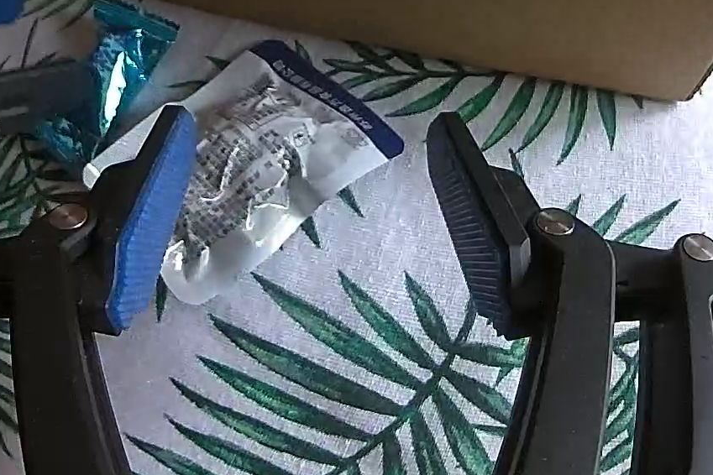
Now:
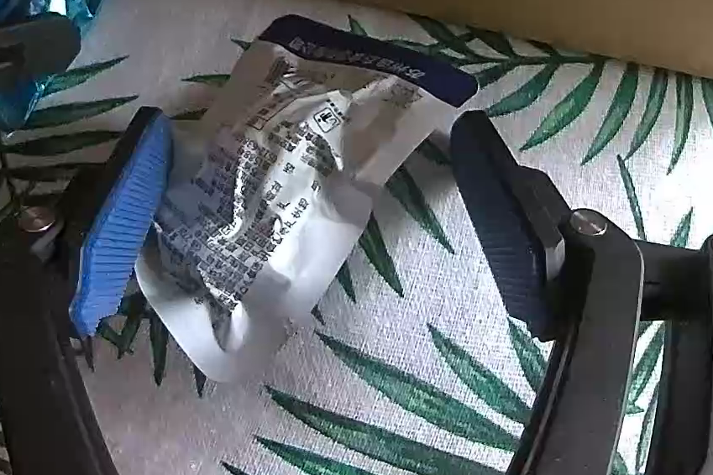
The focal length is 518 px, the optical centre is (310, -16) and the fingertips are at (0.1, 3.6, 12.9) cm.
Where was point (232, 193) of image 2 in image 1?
[222, 169]
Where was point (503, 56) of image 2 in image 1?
[415, 71]
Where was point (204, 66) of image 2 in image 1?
[186, 76]
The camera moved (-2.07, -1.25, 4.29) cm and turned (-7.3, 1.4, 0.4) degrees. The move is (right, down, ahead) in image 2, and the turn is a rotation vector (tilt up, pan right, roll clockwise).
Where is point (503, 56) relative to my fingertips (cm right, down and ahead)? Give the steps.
Match in image 1: (415, 71)
Lens distortion: small
Corrected for the turn = (415, 71) rotated by (7.3, -1.4, -0.4) degrees = (401, 3)
Parallax in x = 401 − 503 = -102 px
Pixels from centre = 401 − 310 = 91 px
Depth = (focal length × move right − pixels from centre × move ahead) / parallax = (518 × (-2.07) − 91 × 4.29) / (-102) = (-1072.26 − 390.39) / (-102) = -1462.65 / (-102) = 14.3 cm
Right of the camera ≈ 5.7 cm
Down from the camera ≈ 2.1 cm
From the fingertips = (right, down, depth) − fingertips = (5.7, 2.1, 14.3) − (0.1, 3.6, 12.9) = (5.6, -1.5, 1.4) cm
Between the fingers? no
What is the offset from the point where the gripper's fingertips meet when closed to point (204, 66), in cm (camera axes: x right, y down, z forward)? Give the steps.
Match in image 1: (186, 76)
Lens distortion: small
Corrected for the turn = (186, 76) rotated by (7.3, -1.4, -0.4) degrees = (175, 10)
Parallax in y = 10 − 66 = -56 px
Pixels from centre = 10 − (-16) = 26 px
Depth = (focal length × move down − pixels from centre × move ahead) / parallax = (518 × (-1.25) − 26 × 4.29) / (-56) = (-647.5 − 111.54) / (-56) = -759.04 / (-56) = 13.6 cm
Right of the camera = (x − centre x) × depth / focal length = (204 − 310) × 13.6 / 518 = -2.8 cm
Down from the camera = (y − centre y) × depth / focal length = (66 − (-16)) × 13.6 / 518 = 2.2 cm
From the fingertips = (right, down, depth) − fingertips = (-2.8, 2.2, 13.6) − (0.1, 3.6, 12.9) = (-2.9, -1.4, 0.7) cm
Between the fingers? maybe
